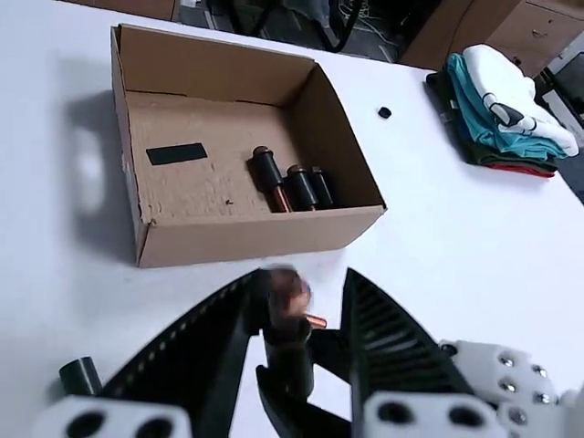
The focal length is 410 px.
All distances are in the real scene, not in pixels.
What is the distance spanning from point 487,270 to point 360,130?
214 millimetres

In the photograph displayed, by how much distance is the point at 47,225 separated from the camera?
29.0 centimetres

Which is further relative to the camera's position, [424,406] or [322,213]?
[322,213]

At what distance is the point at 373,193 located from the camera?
353mm

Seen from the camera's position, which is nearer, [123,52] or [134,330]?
[134,330]

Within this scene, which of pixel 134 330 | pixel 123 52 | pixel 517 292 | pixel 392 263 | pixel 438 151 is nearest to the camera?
pixel 134 330

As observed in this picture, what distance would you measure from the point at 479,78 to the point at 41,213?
21.06 inches

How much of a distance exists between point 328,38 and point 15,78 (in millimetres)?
2206

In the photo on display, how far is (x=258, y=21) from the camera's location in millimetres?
1823

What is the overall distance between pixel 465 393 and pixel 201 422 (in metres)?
0.052

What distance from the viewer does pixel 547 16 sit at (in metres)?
1.831

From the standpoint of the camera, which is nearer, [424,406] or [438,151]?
[424,406]

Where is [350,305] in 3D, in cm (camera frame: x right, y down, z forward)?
(1.7, 2.5, 11.8)

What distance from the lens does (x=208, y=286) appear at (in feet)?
1.023

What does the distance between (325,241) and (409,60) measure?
2265 millimetres

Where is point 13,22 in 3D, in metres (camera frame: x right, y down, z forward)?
(-0.258, -0.181, 0.379)

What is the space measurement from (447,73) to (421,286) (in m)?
0.367

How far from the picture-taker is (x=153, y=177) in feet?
1.132

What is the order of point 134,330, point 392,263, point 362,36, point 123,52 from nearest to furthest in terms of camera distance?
point 134,330 → point 123,52 → point 392,263 → point 362,36

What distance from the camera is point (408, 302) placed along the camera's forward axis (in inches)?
14.92

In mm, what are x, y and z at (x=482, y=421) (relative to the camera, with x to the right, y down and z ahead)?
(34, 36, 73)

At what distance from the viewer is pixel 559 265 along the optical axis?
0.503 metres

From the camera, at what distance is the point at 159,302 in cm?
29.1
